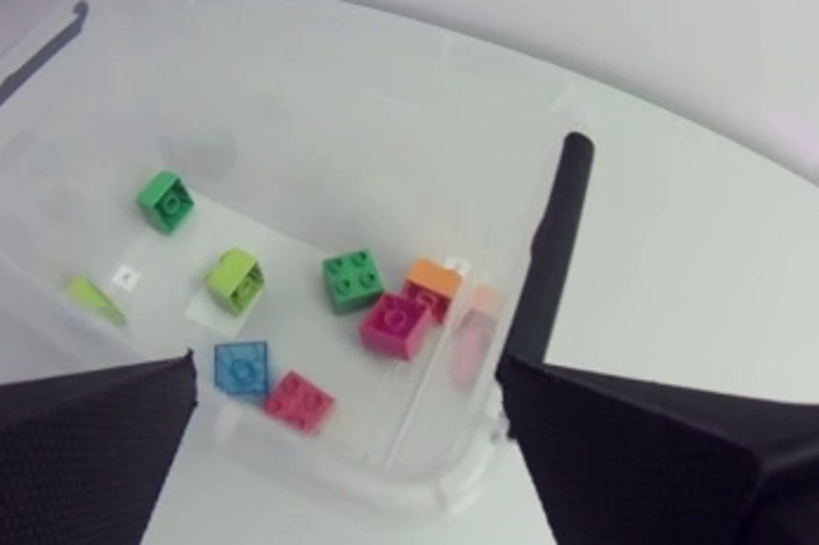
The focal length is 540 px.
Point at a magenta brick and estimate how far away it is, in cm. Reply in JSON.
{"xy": [395, 322], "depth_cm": 32.0}
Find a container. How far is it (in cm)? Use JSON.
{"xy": [355, 130], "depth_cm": 28.5}
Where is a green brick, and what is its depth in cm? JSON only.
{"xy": [355, 284], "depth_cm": 33.2}
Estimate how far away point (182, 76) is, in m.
0.309
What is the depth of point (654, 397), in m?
0.063
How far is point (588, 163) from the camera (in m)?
0.183
